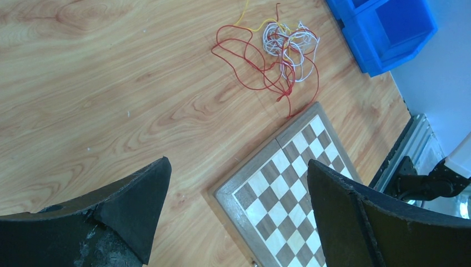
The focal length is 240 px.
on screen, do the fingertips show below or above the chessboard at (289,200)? above
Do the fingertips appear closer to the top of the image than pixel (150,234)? yes
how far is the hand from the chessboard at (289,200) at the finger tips 28.4 centimeters
